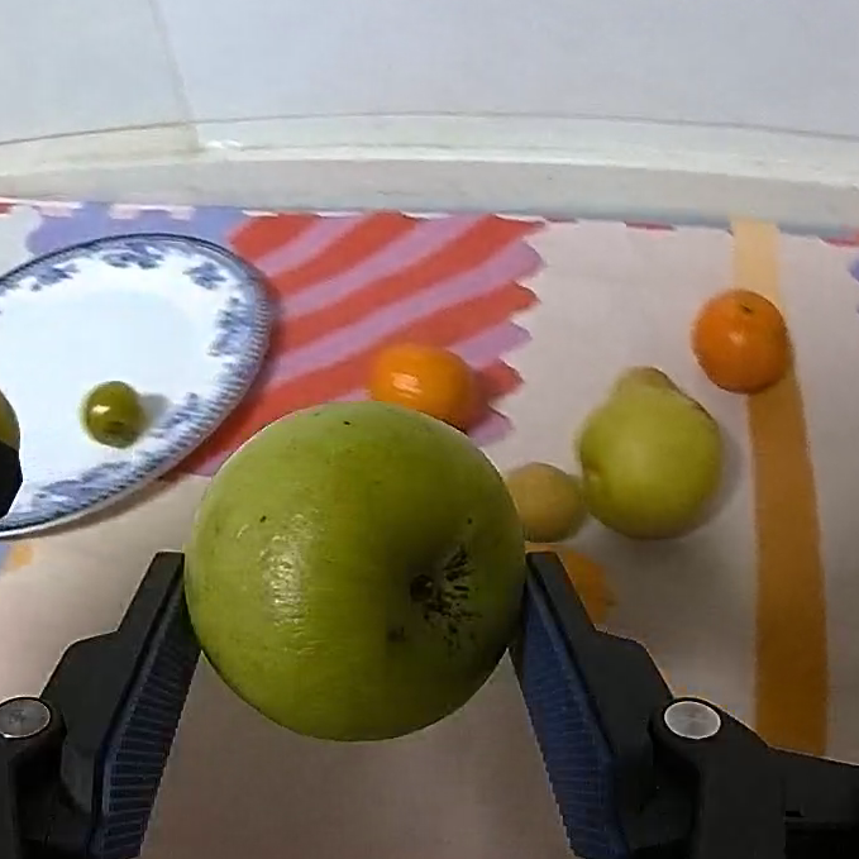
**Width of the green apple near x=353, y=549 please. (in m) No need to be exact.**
0.05 m

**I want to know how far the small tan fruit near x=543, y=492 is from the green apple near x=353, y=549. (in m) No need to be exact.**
0.17 m

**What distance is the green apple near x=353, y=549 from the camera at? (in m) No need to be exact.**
0.09 m

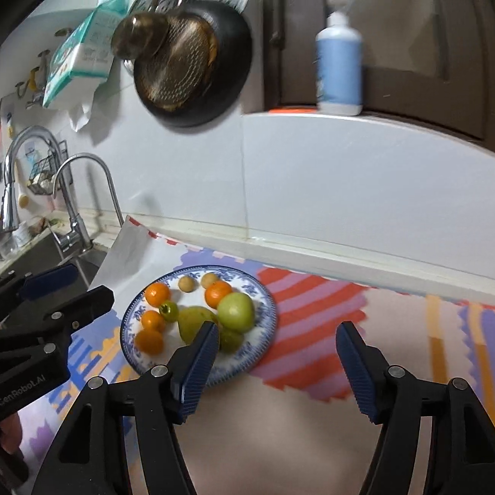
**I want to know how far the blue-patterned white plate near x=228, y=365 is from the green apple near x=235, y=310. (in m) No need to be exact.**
0.06 m

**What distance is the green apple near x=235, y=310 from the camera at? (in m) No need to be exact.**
0.26 m

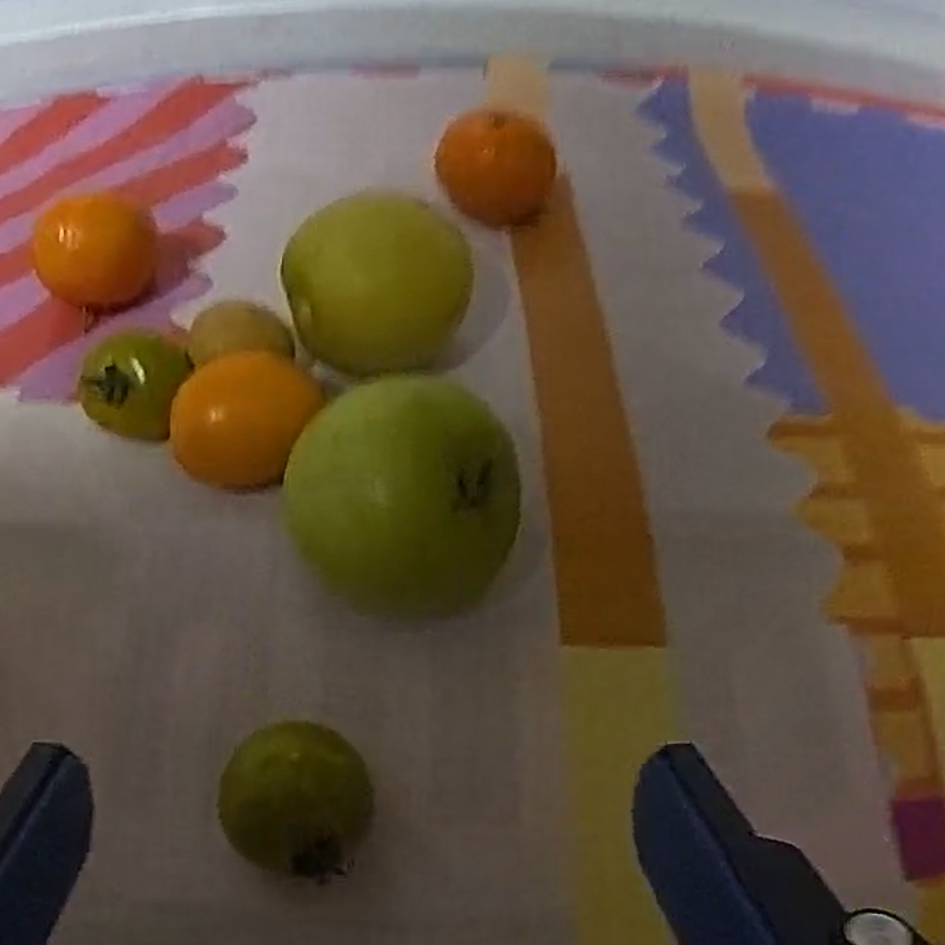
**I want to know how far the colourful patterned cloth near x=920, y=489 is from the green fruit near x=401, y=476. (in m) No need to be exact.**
0.15 m

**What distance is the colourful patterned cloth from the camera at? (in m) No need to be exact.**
0.20 m

